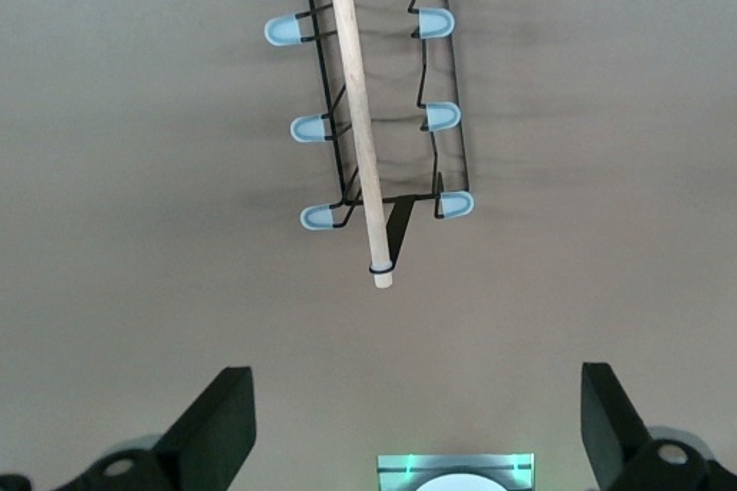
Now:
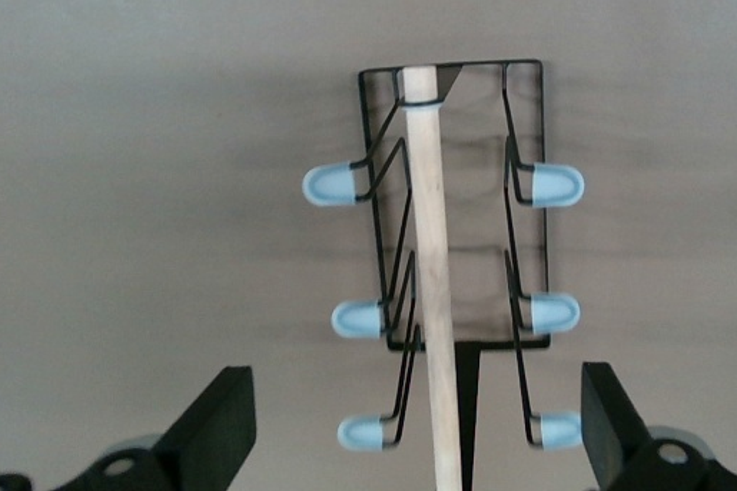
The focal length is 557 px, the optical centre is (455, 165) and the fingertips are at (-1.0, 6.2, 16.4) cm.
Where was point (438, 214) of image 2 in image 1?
[354, 36]
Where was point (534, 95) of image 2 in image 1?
out of view
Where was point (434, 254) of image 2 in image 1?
[352, 64]
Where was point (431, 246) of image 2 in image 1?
[350, 59]
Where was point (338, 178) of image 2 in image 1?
[288, 25]
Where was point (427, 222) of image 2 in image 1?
[346, 42]
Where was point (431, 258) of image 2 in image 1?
[351, 67]
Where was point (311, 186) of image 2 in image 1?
[269, 33]
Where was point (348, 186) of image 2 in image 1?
[295, 31]
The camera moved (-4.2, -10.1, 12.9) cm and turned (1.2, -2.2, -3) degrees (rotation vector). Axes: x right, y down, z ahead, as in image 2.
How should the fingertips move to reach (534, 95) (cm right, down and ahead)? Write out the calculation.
Same point in image 1: out of view, so can't triangulate
Depth by eye ≈ 39.7 cm
Right of the camera = (x - centre x) * depth / focal length = (534 - 455) * 39.7 / 557 = 5.6 cm
Down from the camera = (y - centre y) * depth / focal length = (95 - 165) * 39.7 / 557 = -5.0 cm
Offset = (right, down, depth) - fingertips = (5.6, -5.0, 39.7) - (-1.0, 6.2, 16.4) = (6.6, -11.2, 23.3) cm
Between the fingers? no
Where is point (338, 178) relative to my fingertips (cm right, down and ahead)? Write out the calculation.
Same point in image 1: (288, 25)
Lens distortion: small
Without the rotation = (288, 25) rotated by (-1.2, 2.2, 3) degrees = (319, 31)
Disparity in y = 31 - 178 = -147 px
Pixels from centre = 31 - 165 = -134 px
Depth = (focal length * move down - pixels from centre * move ahead) / disparity = (557 * (-10.1) - (-134) * 12.9) / (-147) = (-5625.7 - (-1728.6)) / (-147) = -3897.1 / (-147) = 26.5 cm
Right of the camera = (x - centre x) * depth / focal length = (338 - 455) * 26.5 / 557 = -5.6 cm
Down from the camera = (y - centre y) * depth / focal length = (178 - 165) * 26.5 / 557 = 0.6 cm
Offset = (right, down, depth) - fingertips = (-5.6, 0.6, 26.5) - (-1.0, 6.2, 16.4) = (-4.6, -5.6, 10.1) cm
Between the fingers? no
